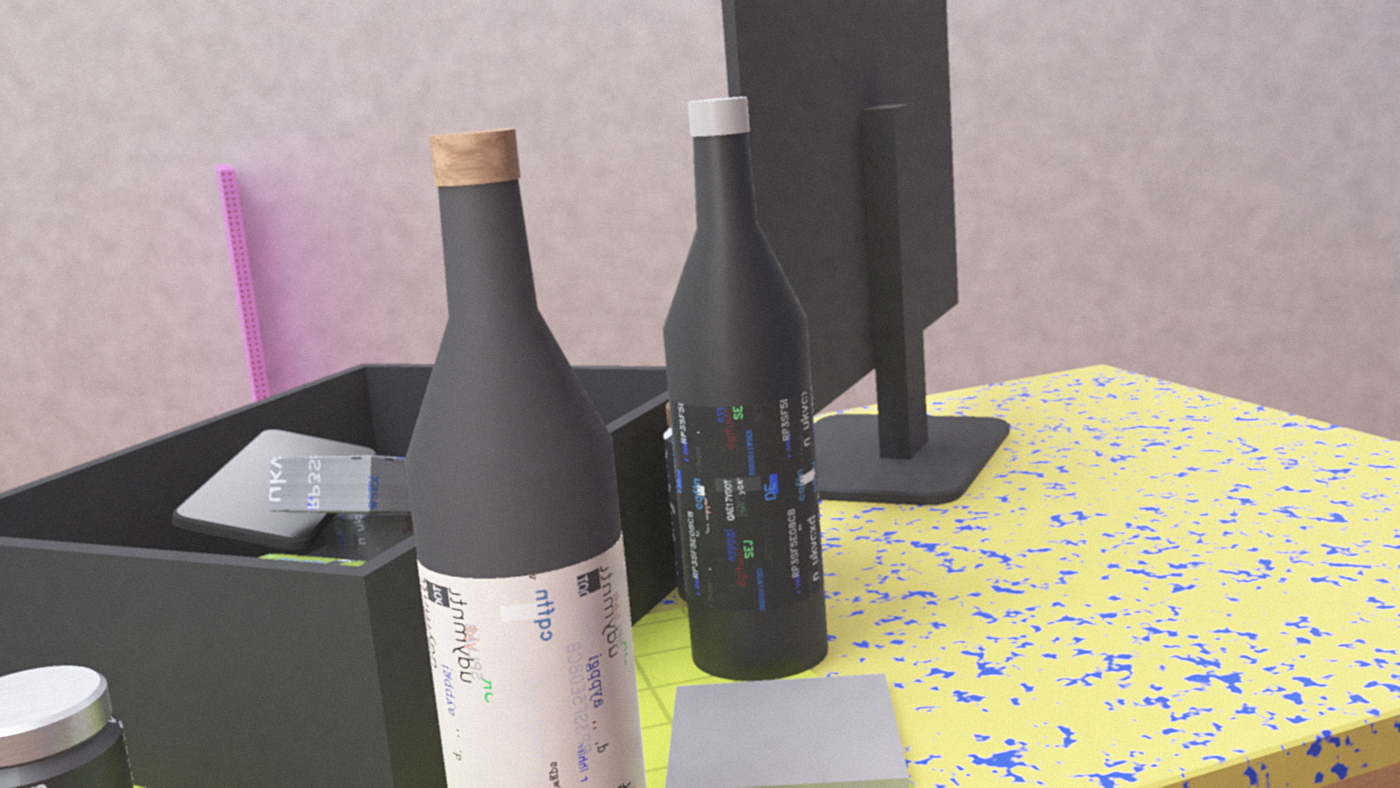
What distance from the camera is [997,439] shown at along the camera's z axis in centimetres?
111.8

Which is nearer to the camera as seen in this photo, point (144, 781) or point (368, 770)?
point (368, 770)

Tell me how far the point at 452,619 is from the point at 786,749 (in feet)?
0.71

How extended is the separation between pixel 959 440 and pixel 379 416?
0.46 meters

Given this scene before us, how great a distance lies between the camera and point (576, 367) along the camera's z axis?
38.42 inches

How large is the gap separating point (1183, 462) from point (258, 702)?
0.71 m

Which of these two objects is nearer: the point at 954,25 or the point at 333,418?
the point at 333,418

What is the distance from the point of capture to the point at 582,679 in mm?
495

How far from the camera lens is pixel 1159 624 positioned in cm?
76.2

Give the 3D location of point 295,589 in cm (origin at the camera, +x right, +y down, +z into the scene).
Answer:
(-17.6, 8.5, 60.0)

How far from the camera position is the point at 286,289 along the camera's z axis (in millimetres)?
3933

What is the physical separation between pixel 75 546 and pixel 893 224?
0.62m

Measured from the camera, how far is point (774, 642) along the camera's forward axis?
28.58 inches

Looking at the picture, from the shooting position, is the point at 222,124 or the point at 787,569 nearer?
the point at 787,569

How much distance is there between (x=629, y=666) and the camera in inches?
20.36

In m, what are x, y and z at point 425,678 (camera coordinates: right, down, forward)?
(-0.124, 0.129, 0.625)

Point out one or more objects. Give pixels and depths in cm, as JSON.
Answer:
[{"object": "monitor", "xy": [862, 225], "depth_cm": 104.1}, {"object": "box", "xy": [339, 485], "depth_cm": 73.7}]

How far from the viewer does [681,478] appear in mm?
728
